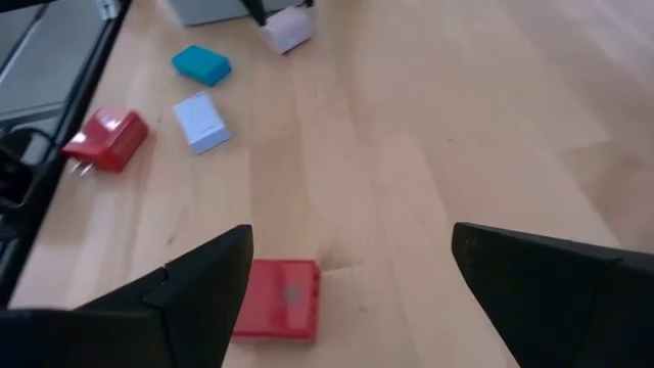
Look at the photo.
For my lab report, what is the width of the red plug block located at (103,146) in millimeters? Answer in JSON.
Answer:
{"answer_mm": 61}
What's the as-the-crow-flies distance from the pink block located at (287,30) to the red plug block located at (103,146) in millimeters? Answer in JSON.
Answer:
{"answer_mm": 213}
Seen from the camera, which is farther off, the pink block located at (287,30) or the red plug block located at (103,146)? Answer in JSON.
Answer:
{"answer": "pink block"}
